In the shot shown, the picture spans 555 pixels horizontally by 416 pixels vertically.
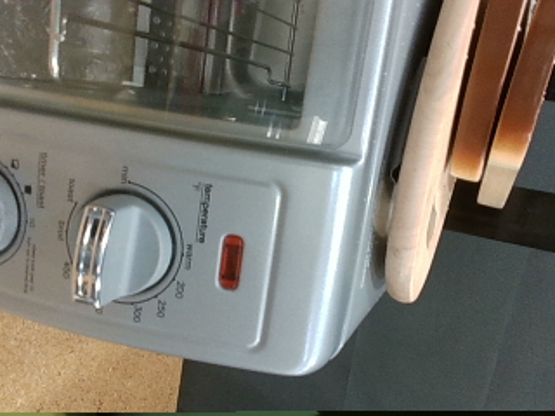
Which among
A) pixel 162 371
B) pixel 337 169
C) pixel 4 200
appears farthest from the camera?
pixel 162 371

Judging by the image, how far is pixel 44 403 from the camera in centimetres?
42.0

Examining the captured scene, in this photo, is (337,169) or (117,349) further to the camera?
(117,349)

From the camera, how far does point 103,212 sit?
0.548ft

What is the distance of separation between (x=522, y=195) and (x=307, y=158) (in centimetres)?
16.0

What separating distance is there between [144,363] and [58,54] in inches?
15.97

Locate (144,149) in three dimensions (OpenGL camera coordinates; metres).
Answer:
(-0.048, 0.019, -0.181)

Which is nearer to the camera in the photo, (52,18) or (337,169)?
(337,169)

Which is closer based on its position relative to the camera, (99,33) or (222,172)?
(222,172)

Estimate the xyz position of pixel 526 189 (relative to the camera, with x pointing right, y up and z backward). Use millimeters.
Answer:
(127, 8, -283)

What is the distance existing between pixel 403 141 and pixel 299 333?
3.22 inches

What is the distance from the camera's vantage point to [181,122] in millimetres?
181

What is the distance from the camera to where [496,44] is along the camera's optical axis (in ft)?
0.64

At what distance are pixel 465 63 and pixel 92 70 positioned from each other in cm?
13.9

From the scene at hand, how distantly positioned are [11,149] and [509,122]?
181 mm

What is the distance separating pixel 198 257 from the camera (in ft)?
0.60

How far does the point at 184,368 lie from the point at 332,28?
0.53 m

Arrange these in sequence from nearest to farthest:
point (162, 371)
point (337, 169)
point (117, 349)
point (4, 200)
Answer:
point (337, 169), point (4, 200), point (117, 349), point (162, 371)

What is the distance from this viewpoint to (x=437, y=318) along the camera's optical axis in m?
0.48

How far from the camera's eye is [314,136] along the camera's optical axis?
175mm

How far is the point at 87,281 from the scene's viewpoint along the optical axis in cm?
16.7

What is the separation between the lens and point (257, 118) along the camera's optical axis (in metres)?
0.18

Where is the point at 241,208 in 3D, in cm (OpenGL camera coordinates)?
(-1.5, -0.1, -17.8)
